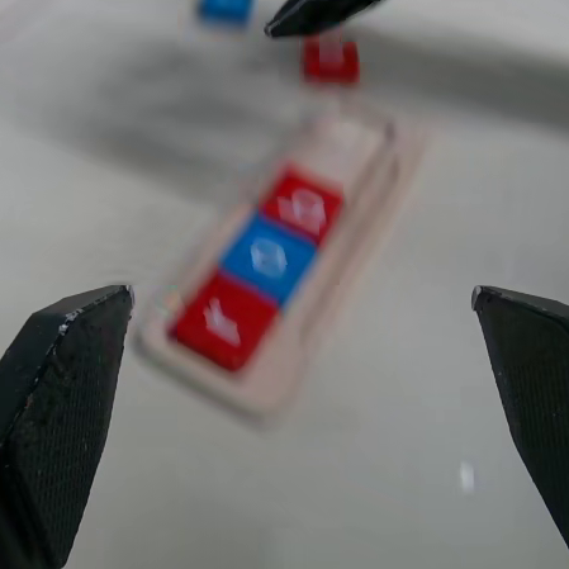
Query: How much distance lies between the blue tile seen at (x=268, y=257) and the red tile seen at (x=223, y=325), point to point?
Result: 1.4 in.
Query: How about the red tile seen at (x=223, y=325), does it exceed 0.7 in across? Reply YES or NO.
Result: YES.
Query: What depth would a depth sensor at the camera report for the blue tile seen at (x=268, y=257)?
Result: 8.0 in.
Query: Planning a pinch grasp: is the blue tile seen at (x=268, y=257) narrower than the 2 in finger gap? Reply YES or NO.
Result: YES.
